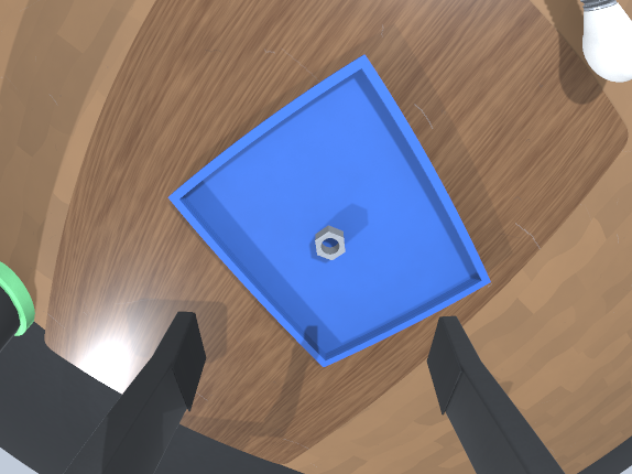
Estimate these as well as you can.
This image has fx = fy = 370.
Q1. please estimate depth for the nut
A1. about 0.253 m

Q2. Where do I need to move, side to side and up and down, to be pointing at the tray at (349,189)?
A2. 0.020 m right / 0.011 m up

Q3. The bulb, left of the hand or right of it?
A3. right

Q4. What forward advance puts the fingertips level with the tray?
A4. about 0.127 m

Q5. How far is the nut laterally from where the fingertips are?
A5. 0.007 m right

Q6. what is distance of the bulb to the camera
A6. about 0.150 m

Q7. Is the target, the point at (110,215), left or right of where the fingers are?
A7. left

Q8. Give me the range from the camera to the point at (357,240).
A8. about 0.255 m

